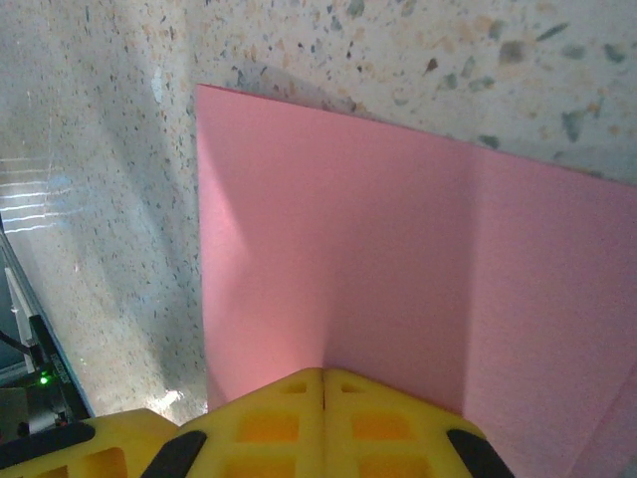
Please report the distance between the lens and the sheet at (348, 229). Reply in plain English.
Roughly 7.6 centimetres from the viewpoint.
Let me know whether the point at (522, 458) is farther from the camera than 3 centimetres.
Yes
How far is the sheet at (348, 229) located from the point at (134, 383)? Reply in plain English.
About 19.6 centimetres apart.
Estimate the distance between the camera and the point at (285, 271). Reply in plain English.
Somewhere near 9.2 centimetres.
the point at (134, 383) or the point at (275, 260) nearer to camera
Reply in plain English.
Closer: the point at (275, 260)
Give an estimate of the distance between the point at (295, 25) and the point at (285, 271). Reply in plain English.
Approximately 5.2 centimetres.
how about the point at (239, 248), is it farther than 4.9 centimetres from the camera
Yes
